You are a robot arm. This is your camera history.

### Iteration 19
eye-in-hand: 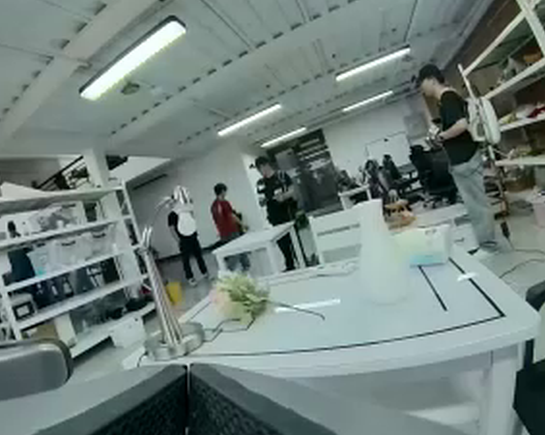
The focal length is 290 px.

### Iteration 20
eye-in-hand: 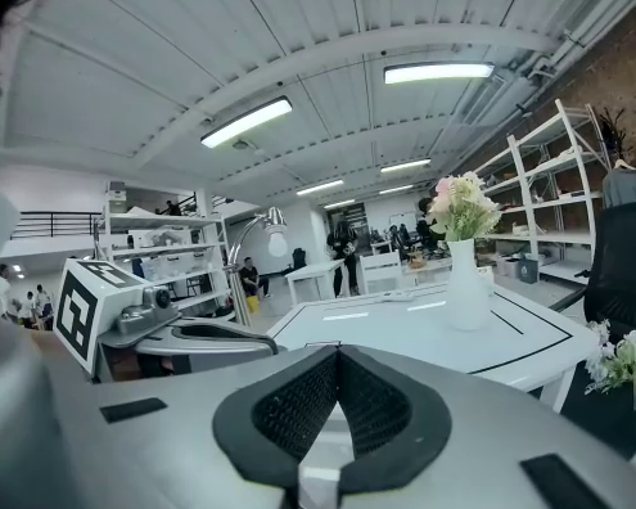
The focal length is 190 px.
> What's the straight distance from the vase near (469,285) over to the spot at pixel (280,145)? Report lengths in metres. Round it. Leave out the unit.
3.7
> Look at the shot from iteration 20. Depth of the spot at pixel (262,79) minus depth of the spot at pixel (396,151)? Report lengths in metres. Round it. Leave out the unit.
-2.5
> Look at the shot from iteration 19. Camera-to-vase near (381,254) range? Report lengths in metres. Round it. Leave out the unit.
0.6
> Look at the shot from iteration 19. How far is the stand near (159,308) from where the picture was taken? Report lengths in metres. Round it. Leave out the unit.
0.6
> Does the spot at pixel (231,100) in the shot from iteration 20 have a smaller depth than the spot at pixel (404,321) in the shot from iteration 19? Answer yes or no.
no
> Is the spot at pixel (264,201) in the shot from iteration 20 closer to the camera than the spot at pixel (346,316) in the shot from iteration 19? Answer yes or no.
no
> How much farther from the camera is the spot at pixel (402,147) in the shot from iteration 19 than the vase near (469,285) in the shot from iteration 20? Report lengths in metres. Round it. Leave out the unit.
5.2
